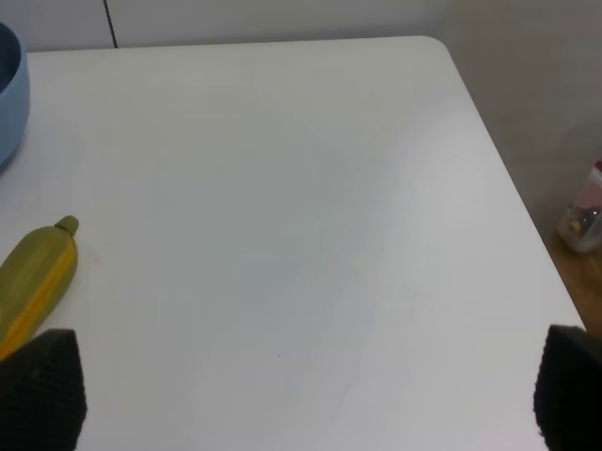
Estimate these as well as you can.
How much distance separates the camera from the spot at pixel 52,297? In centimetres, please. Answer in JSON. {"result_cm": 42.6}
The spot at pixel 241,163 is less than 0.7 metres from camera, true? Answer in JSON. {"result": true}
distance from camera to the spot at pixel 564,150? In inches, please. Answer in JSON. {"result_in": 39.4}
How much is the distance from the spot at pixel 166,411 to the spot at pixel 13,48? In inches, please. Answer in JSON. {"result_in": 14.2}
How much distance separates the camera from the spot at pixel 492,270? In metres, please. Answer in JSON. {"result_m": 0.488}
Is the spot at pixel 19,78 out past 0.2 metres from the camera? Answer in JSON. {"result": true}
